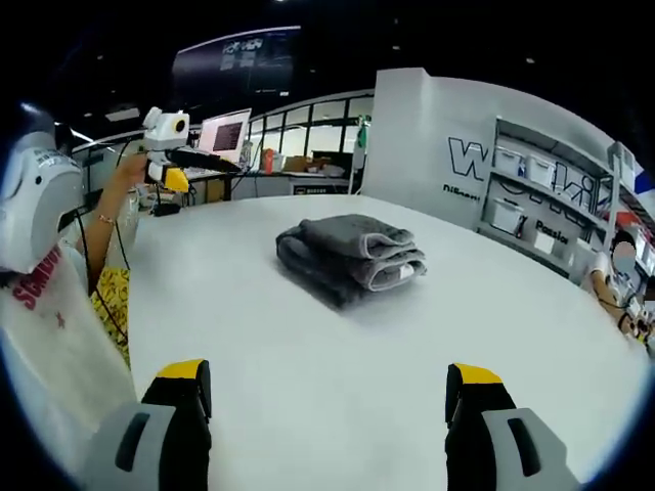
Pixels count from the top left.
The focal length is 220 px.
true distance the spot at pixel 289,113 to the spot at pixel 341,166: 277.7 cm
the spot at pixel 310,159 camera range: 294.3 cm
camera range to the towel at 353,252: 25.2 cm
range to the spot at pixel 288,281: 30.1 cm
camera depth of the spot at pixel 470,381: 7.4 cm
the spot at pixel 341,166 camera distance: 305.4 cm
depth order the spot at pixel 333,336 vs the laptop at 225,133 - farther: the laptop at 225,133
